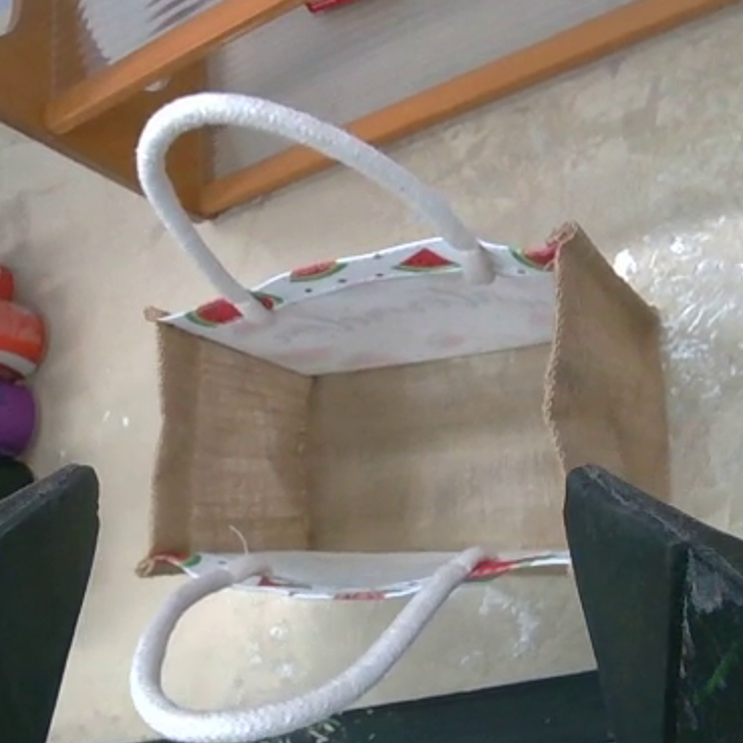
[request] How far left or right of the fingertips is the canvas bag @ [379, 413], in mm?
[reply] 28 millimetres right
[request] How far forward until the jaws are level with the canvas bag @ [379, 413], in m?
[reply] Roughly 0.22 metres
